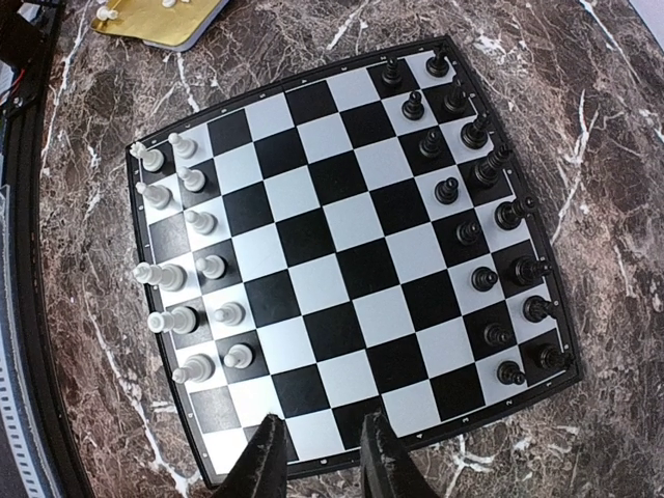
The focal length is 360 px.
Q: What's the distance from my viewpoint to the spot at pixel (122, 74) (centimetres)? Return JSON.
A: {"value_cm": 29.4}
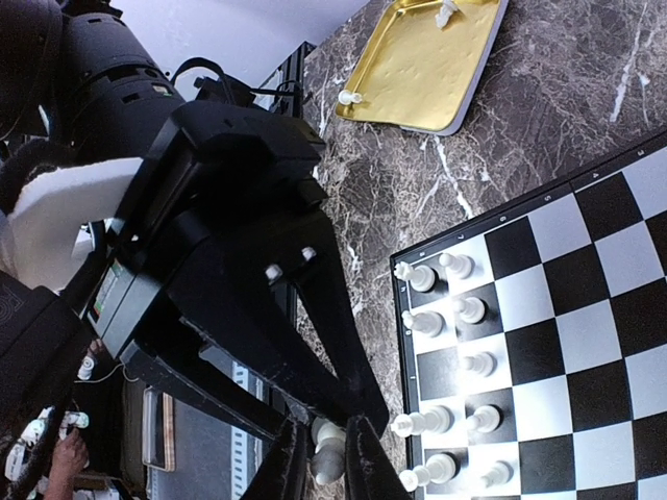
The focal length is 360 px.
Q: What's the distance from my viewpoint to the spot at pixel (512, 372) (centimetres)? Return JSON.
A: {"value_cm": 17.1}
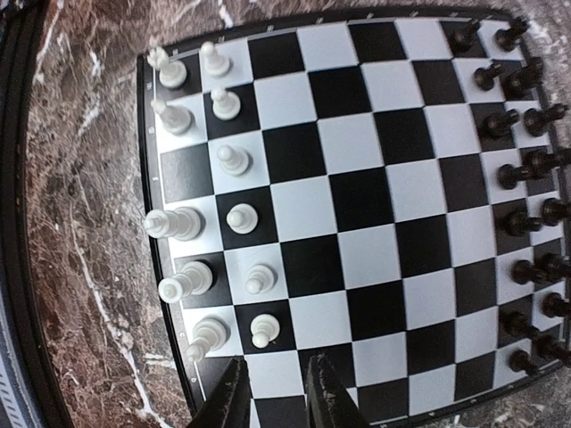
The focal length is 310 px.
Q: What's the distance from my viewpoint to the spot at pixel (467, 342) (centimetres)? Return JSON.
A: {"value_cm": 15.2}
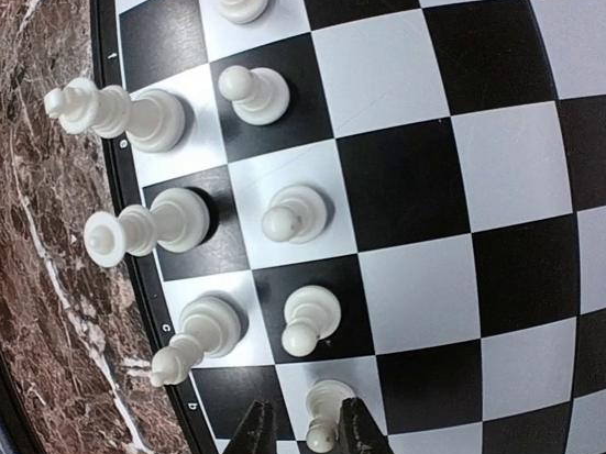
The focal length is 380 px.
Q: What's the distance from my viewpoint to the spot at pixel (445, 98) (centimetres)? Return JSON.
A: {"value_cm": 9.0}
